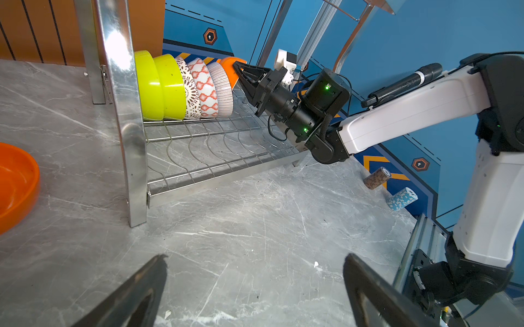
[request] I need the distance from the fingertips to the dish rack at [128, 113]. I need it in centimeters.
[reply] 15.9
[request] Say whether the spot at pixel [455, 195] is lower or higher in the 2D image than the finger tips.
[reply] higher
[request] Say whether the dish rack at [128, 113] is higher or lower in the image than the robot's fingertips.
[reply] higher
